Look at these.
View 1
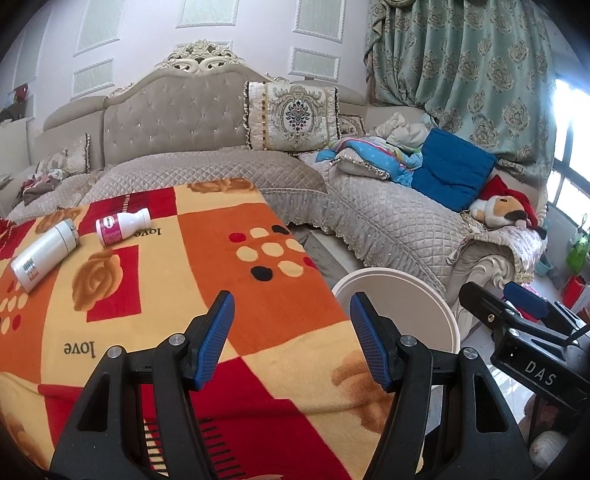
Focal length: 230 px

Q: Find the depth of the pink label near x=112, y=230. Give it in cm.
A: approx. 30.1 centimeters
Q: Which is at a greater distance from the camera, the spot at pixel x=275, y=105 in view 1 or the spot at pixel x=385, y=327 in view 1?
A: the spot at pixel x=275, y=105 in view 1
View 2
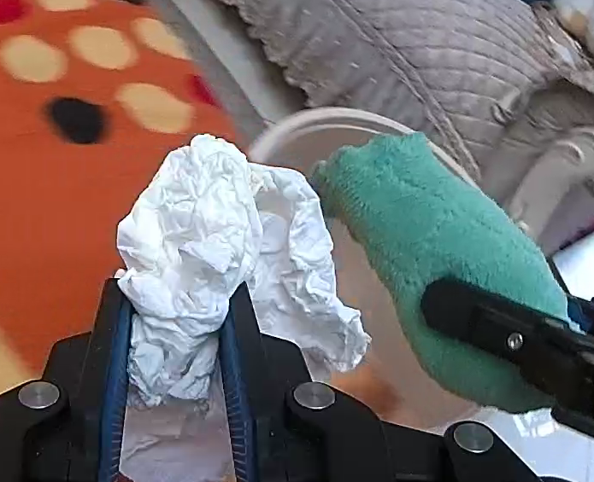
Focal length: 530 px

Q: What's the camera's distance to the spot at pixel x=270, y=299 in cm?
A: approx. 12.3 centimeters
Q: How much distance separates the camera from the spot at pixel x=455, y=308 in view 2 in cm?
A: approx. 16.8 centimeters
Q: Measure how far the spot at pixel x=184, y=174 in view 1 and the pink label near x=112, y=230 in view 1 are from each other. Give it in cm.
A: approx. 79.3 centimeters
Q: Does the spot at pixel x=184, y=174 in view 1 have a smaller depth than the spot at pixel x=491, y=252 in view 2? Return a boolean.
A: false
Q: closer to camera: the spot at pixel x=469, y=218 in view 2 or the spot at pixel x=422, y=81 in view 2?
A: the spot at pixel x=469, y=218 in view 2
